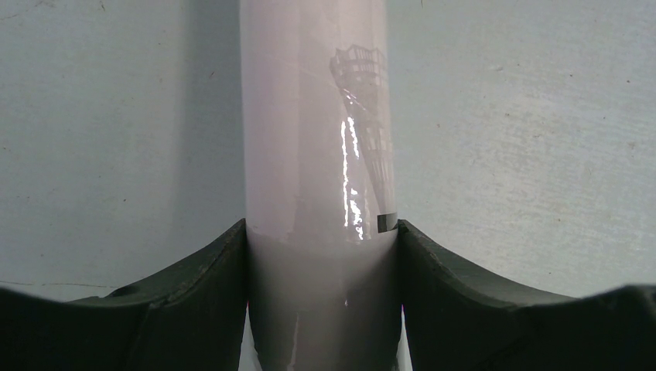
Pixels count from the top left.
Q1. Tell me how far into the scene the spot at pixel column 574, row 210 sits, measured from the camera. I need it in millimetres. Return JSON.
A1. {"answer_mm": 196}

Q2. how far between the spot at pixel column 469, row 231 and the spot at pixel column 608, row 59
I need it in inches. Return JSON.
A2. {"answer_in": 5.0}

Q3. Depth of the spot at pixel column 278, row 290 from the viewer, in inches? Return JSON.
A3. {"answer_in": 4.4}

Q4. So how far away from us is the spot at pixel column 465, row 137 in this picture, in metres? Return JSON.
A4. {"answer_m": 0.193}

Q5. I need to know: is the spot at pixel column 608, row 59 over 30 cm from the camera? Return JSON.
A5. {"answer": false}

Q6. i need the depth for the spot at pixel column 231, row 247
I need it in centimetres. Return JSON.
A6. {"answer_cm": 11.0}

